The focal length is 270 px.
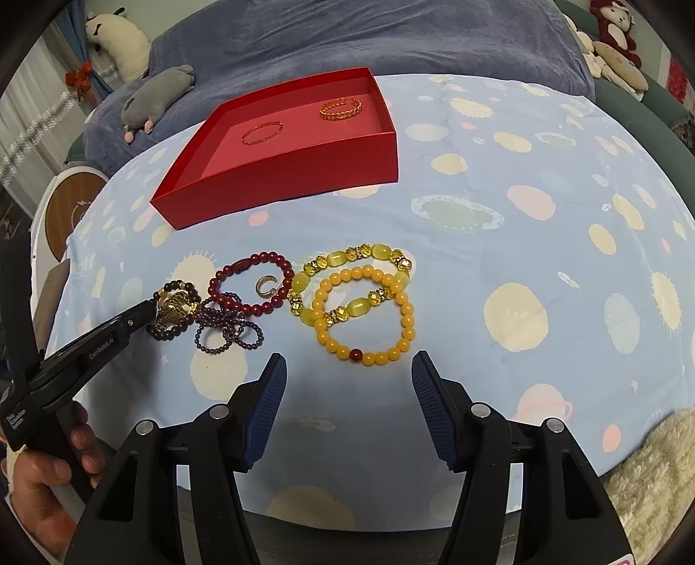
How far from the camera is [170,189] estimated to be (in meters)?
0.236

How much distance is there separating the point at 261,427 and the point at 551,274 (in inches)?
7.85

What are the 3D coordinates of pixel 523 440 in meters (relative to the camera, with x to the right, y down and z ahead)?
(0.055, 0.046, 0.062)

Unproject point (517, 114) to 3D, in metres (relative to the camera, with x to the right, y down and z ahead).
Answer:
(0.238, -0.251, 0.263)

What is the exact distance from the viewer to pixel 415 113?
28.2 cm

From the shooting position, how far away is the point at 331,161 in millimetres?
195

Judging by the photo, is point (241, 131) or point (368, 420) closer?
point (368, 420)

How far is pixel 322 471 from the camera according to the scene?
125mm

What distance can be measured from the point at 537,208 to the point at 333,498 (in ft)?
0.855

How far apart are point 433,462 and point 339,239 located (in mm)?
162

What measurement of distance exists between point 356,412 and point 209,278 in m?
0.159

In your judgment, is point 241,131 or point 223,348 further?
point 241,131

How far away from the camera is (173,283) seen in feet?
0.680

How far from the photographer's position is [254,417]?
74mm

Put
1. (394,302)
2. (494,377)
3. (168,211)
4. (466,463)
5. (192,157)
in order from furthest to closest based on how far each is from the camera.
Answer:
(192,157) > (168,211) > (394,302) > (494,377) > (466,463)

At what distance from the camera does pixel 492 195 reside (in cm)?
19.6

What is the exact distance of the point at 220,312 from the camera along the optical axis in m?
0.182

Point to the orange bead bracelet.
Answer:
[365, 317]
